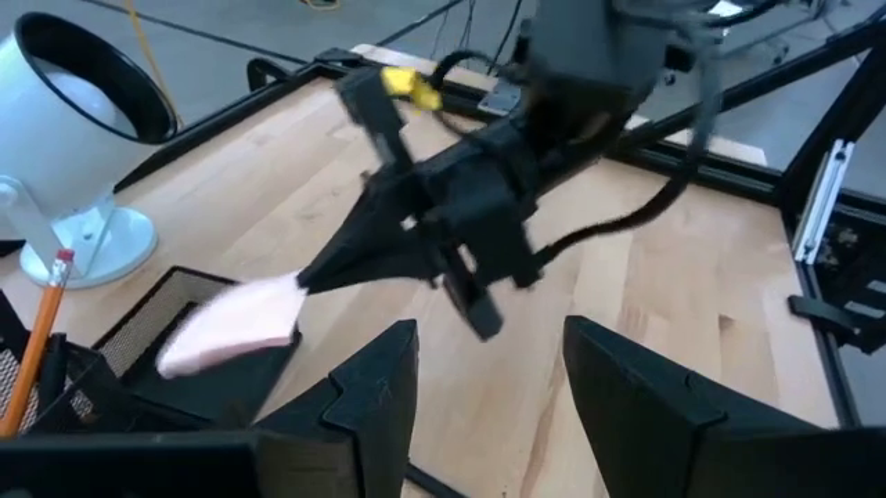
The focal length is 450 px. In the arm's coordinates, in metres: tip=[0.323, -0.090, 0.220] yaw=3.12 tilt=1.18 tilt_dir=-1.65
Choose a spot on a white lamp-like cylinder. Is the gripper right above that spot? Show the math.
White lamp-like cylinder: pixel (87, 118)
Going straight down, the gripper lands: below the image
Offset right in the image ≈ -0.240 m
Offset up in the image ≈ 0.207 m
Image right, in the arm's axes = (cos(yaw), sin(yaw)) = (cos(3.12), sin(3.12)) = (-1.000, 0.022)
Image up, in the arm's axes = (-sin(yaw), cos(yaw)) = (-0.022, -1.000)
Move = offset right × image right + offset up × image up = -0.240 × (-1.000, 0.022) + 0.207 × (-0.022, -1.000) = (0.235, -0.212) m
New position = tip + move = (0.323, -0.090) + (0.235, -0.212) = (0.558, -0.302) m
Distance to move = √(0.235² + (-0.212)²) = 0.316 m
Lined up (within 0.02 m)? 0.316 ≥ 0.02, so no
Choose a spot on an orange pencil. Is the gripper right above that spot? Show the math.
Orange pencil: pixel (50, 299)
Going straight down, the gripper lands: below the image
Offset right in the image ≈ -0.199 m
Offset up in the image ≈ 0.083 m
Image right, in the arm's axes = (cos(yaw), sin(yaw)) = (cos(3.12), sin(3.12)) = (-1.000, 0.022)
Image up, in the arm's axes = (-sin(yaw), cos(yaw)) = (-0.022, -1.000)
Move = offset right × image right + offset up × image up = -0.199 × (-1.000, 0.022) + 0.083 × (-0.022, -1.000) = (0.197, -0.087) m
New position = tip + move = (0.323, -0.090) + (0.197, -0.087) = (0.520, -0.177) m
Distance to move = √(0.197² + (-0.087)²) = 0.215 m
Lined up (within 0.02 m)? 0.215 ≥ 0.02, so no
